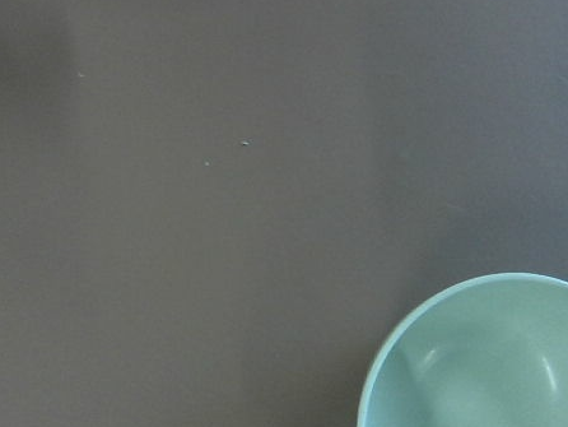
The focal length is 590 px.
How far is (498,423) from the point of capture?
0.913 feet

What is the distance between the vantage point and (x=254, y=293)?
279 mm

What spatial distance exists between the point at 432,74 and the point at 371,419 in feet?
0.55

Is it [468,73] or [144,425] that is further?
[468,73]

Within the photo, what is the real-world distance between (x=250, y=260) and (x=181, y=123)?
0.239ft

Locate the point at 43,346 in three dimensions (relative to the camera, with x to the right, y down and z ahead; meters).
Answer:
(-0.110, 0.061, 0.270)

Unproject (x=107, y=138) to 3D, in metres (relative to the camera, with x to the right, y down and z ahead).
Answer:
(-0.083, -0.035, 0.278)

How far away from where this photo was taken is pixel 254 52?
286 mm

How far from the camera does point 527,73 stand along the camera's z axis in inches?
11.62

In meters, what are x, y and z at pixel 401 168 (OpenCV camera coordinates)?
(0.057, -0.022, 0.287)

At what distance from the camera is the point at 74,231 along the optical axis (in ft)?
0.90

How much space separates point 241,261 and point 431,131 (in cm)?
11.2

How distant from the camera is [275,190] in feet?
0.93

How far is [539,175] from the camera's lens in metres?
0.29

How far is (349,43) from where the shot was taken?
0.29 metres

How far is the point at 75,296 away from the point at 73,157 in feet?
0.21

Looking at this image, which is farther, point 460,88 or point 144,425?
point 460,88

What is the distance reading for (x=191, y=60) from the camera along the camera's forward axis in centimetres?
28.4

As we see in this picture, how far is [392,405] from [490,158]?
0.13 meters

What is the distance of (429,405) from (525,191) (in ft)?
0.37
